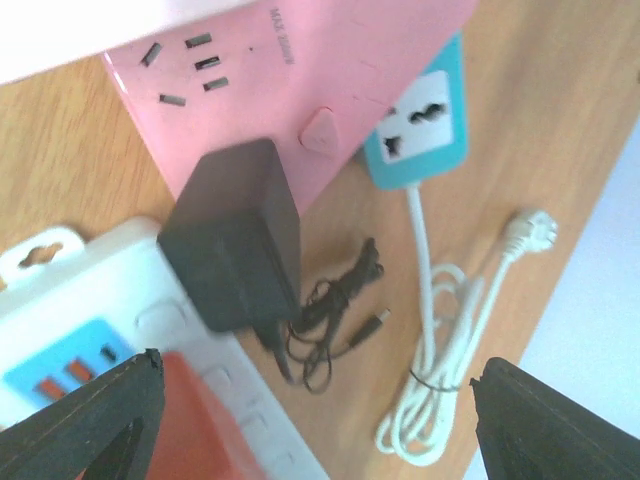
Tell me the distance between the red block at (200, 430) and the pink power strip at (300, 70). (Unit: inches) That's roughly 5 inches.
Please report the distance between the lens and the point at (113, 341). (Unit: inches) Maybe 5 inches.
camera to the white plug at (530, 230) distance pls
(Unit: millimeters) 296 millimeters or so.
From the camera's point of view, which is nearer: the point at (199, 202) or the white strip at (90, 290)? Looks like the point at (199, 202).
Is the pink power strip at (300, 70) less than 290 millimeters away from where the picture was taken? Yes.
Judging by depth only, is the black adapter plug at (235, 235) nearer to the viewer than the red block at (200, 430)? Yes.
